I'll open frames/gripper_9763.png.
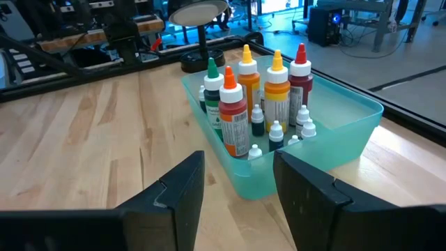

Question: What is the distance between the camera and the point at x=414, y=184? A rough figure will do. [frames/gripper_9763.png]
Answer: about 24 centimeters

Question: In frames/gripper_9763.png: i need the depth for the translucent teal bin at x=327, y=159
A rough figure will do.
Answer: about 26 centimeters

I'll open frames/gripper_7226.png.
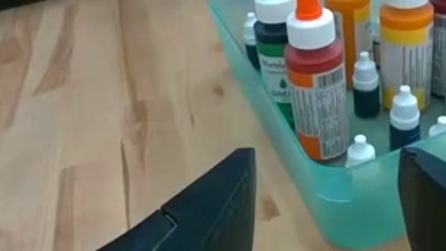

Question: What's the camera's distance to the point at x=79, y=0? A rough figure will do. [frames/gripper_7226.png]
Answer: about 68 centimeters

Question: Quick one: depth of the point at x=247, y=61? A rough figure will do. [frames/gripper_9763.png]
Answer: about 33 centimeters

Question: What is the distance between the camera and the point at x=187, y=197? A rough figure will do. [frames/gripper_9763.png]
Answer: about 7 centimeters

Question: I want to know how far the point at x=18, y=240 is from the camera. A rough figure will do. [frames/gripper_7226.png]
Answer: about 31 centimeters

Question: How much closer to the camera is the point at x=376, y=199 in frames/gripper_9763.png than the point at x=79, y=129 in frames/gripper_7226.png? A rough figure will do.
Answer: 34 centimeters

